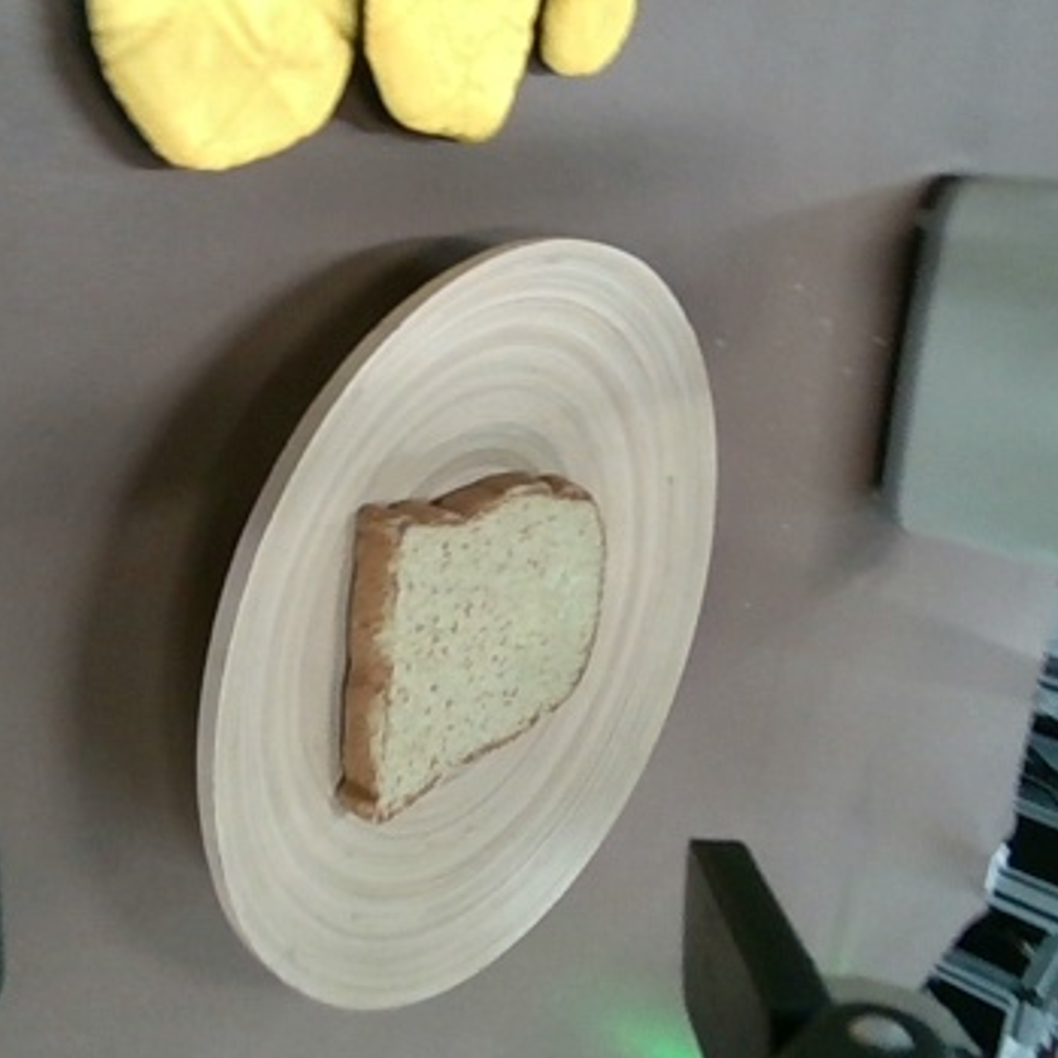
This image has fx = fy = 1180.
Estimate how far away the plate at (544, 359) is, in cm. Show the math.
Physical span: about 28.5 cm
Edges: (329, 1000), (581, 244)
Span in the image = sqrt((581 - 329)^2 + (1000 - 244)^2) = 797 px
Depth = focal length * physical span / span in the image = 1180 * 28.5 / 797 = 42.2 cm
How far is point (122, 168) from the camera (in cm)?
32.6
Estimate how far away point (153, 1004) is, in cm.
41.3
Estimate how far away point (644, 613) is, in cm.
55.2
